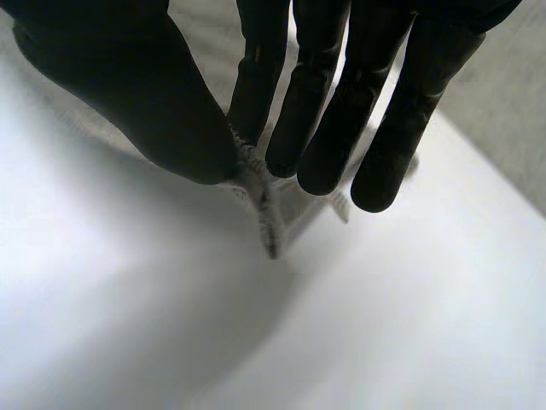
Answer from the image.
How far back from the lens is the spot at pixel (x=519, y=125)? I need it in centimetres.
~54.6 cm.
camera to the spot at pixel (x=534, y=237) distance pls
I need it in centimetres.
~52.4 cm.
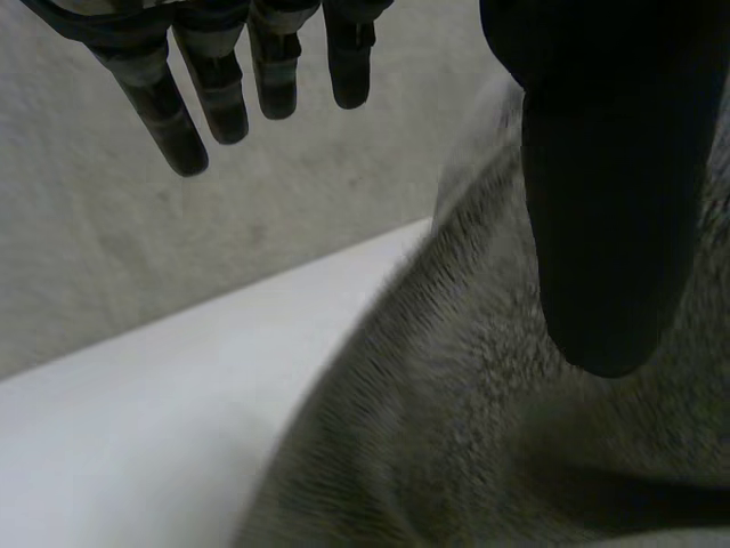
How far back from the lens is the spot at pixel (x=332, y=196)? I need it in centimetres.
~75.2 cm.
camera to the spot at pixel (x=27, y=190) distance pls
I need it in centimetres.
~48.6 cm.
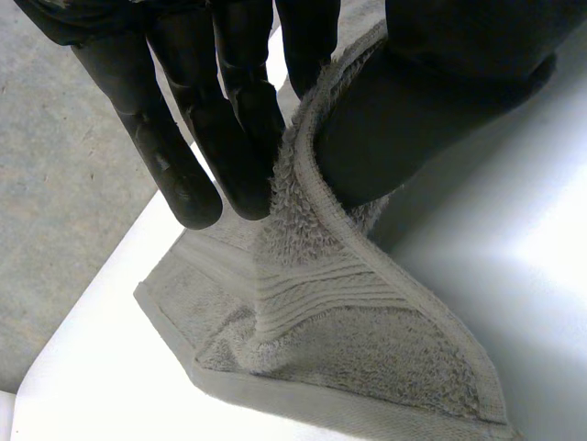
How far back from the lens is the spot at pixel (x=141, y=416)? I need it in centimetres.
~37.3 cm.
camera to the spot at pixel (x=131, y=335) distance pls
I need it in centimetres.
~46.3 cm.
